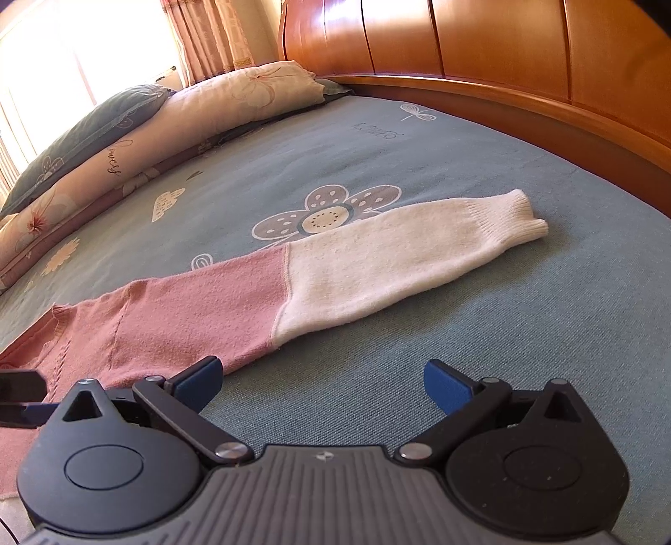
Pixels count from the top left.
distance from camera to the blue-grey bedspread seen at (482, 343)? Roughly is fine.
About 158 mm.
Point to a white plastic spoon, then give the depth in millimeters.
I don't see any white plastic spoon in this image.
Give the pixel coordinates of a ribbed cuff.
(524, 218)
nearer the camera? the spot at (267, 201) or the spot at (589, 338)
Going with the spot at (589, 338).
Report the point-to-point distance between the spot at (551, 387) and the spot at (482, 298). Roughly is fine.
Just about 114 mm.
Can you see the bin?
No.
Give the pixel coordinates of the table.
I don't see the table anywhere in the frame.
